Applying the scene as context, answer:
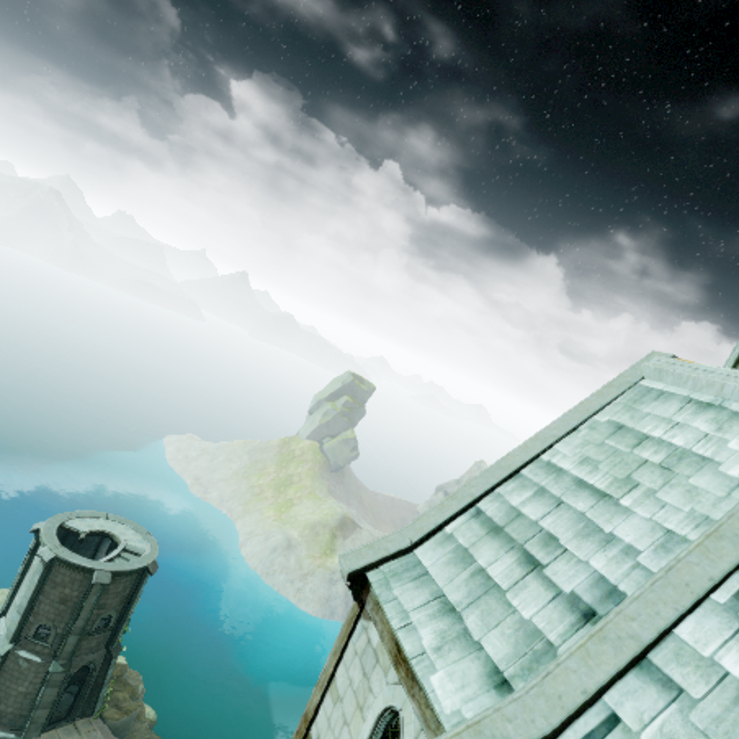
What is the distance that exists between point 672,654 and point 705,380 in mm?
5146

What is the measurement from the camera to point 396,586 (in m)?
8.57

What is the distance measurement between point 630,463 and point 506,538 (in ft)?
7.79

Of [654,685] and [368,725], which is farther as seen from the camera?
[368,725]

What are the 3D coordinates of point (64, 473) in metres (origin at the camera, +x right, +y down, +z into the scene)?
(-44.71, 15.01, 82.01)

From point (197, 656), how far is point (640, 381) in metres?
63.2

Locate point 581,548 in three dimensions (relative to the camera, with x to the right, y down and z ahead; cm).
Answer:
(306, 254, 749)

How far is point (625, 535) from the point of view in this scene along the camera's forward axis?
728 centimetres

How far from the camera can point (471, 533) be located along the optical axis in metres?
8.93

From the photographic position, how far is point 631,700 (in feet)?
18.1

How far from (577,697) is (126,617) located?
35552 millimetres

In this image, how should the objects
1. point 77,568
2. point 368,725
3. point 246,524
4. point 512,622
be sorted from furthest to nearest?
1. point 246,524
2. point 77,568
3. point 368,725
4. point 512,622

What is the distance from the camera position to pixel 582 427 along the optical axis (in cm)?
983

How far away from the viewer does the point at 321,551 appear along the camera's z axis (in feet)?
241

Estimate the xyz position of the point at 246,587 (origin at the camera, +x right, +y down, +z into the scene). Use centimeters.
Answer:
(-1506, 2699, 6858)

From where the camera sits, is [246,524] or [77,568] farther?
[246,524]

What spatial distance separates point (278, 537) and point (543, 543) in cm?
7046

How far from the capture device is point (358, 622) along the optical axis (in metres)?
9.48

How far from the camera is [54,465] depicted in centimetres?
8395

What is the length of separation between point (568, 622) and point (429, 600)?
2.15 m

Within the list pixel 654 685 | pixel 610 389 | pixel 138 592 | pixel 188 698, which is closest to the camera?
pixel 654 685

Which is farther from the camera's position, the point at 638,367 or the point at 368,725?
the point at 638,367

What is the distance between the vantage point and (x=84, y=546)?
37.4 metres
